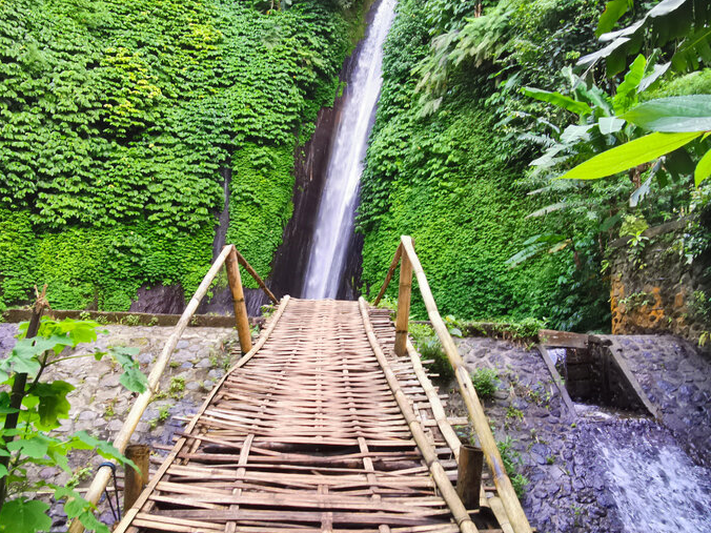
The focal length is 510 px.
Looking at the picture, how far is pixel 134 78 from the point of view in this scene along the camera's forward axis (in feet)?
32.8

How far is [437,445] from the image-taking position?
265cm

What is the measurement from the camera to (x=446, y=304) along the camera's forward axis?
28.5 feet

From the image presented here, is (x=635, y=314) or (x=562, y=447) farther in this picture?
(x=635, y=314)

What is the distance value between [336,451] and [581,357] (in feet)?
12.9

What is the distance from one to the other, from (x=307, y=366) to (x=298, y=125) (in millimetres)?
8458

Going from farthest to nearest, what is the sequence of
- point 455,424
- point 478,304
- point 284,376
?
point 478,304 → point 284,376 → point 455,424

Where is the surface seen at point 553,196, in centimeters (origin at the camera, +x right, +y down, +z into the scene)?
(282, -100, 756)

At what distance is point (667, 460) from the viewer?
4.32 metres

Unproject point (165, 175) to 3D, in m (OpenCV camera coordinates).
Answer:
(-3.68, -1.74, 9.76)

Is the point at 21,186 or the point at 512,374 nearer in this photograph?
the point at 512,374

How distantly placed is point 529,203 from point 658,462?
4.54 meters

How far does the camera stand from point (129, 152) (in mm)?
9663

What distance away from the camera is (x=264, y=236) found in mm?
10577

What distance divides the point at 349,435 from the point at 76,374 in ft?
12.1

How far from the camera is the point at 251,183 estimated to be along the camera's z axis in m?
10.6

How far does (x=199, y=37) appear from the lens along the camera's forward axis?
11.0 m

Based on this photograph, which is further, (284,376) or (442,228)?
(442,228)

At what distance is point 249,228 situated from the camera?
10.3m

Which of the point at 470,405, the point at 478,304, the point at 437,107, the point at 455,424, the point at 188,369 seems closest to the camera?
the point at 470,405

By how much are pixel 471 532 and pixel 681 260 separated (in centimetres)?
491

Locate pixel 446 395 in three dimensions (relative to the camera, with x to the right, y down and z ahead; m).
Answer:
(0.84, 1.23, 4.85)

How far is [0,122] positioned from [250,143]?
4.46 m
